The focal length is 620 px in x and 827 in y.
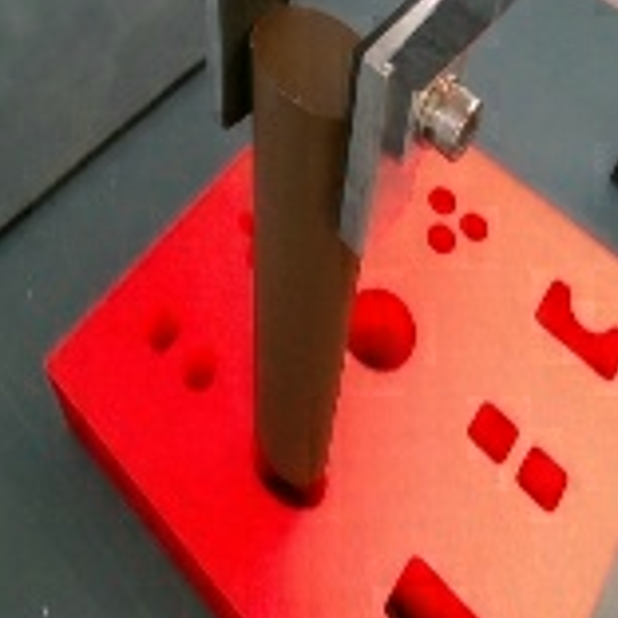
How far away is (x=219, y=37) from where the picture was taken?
0.438 ft

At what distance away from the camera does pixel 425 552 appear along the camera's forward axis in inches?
10.34

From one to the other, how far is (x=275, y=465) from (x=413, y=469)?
66 millimetres

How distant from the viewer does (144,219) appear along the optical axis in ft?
1.257

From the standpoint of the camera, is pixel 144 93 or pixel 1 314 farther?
pixel 144 93

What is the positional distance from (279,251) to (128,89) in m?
0.289

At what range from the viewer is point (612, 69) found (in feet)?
1.580

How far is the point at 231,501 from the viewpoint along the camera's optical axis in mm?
264

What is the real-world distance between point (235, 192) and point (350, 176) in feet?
0.699

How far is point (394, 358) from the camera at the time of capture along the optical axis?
339 millimetres

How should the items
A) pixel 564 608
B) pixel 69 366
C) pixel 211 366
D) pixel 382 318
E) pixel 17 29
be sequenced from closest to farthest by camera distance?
pixel 564 608
pixel 69 366
pixel 211 366
pixel 382 318
pixel 17 29

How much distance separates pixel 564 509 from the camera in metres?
0.276

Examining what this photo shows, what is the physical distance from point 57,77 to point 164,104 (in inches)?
3.01

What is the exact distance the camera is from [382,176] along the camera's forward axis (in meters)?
0.121

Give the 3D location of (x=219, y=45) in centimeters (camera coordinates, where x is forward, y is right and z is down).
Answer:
(13.5, -2.0, -4.4)

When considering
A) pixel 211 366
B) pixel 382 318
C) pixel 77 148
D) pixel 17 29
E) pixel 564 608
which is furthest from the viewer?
pixel 77 148

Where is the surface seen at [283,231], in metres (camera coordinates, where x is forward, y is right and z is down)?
(0.156, -0.007, -0.015)

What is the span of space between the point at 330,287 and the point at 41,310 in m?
0.243

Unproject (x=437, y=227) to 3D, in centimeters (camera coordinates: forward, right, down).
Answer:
(33.6, 6.8, -3.3)

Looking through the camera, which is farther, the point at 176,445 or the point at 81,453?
the point at 81,453

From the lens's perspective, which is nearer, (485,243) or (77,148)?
(485,243)

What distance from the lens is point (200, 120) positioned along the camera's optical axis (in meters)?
0.424

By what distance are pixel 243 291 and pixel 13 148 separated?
0.172 meters
